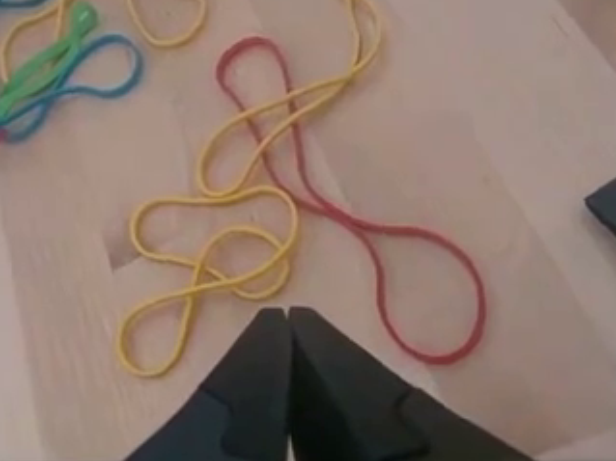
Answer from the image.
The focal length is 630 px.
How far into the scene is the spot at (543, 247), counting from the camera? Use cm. 20.0cm
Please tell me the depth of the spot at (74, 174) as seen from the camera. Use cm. 26.3cm
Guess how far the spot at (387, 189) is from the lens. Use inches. 8.7in
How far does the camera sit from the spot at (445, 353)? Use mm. 197mm
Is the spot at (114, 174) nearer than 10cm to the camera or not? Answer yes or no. no
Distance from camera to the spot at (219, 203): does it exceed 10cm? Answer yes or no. yes
